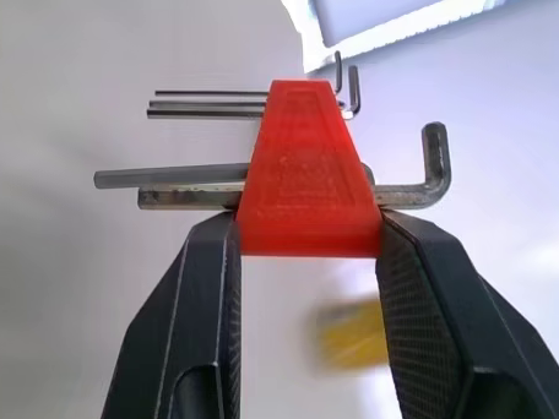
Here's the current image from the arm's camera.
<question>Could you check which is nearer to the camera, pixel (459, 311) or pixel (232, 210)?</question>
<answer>Pixel (459, 311).</answer>
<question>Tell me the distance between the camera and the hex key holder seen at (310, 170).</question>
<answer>Approx. 10.2 centimetres.</answer>
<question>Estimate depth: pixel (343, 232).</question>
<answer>Approx. 9.1 centimetres.</answer>
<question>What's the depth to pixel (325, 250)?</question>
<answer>Approx. 9.2 centimetres.</answer>
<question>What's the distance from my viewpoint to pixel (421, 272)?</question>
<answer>Approx. 7.3 centimetres.</answer>
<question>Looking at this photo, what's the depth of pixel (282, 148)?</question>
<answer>Approx. 10.7 centimetres.</answer>
